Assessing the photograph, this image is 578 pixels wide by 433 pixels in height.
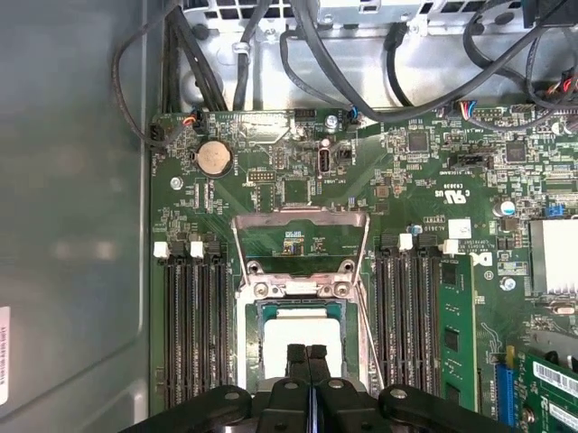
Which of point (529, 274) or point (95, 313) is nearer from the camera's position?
point (95, 313)

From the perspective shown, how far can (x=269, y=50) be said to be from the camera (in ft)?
0.777

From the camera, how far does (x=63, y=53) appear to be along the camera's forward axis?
142mm

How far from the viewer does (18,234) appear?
0.117 metres

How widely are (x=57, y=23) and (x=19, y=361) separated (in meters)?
0.125

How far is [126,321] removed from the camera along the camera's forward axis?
7.48 inches

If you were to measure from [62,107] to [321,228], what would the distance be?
0.459ft

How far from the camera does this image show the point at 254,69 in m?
0.237

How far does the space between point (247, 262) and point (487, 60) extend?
0.590ft

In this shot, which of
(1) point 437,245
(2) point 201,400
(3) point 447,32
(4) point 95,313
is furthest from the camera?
(3) point 447,32

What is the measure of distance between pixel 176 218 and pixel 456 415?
17.3 centimetres

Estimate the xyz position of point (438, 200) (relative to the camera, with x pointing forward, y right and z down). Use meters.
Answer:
(0.212, 0.090, -0.012)

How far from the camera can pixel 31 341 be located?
0.122 meters

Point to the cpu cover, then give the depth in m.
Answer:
[301, 222], 0.212 m

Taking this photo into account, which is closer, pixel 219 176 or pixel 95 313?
pixel 95 313

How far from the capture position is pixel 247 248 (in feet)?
0.699

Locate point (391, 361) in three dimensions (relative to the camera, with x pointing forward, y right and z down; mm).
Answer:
(205, 60, 81)

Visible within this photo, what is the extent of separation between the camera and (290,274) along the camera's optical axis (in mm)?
210
